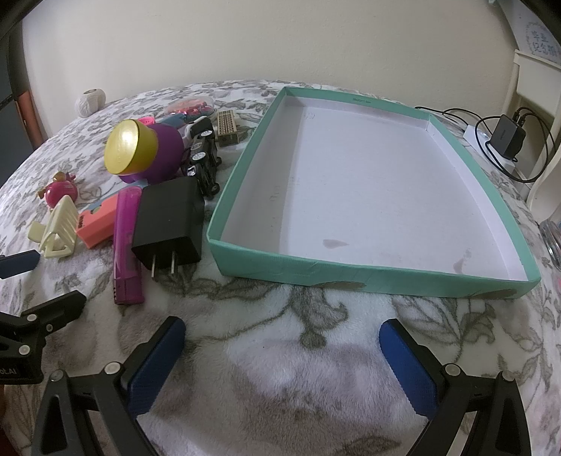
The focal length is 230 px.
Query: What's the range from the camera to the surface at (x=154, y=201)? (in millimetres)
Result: Depth: 129 millimetres.
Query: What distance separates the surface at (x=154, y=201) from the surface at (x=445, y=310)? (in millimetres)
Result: That's roughly 189 millimetres.
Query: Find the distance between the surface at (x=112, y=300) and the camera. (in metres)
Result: The depth is 0.111 metres.
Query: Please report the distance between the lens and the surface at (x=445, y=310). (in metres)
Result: Roughly 0.107 metres from the viewpoint.
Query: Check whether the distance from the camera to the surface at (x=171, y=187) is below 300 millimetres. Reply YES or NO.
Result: YES
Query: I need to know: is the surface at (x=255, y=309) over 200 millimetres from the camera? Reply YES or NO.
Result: NO
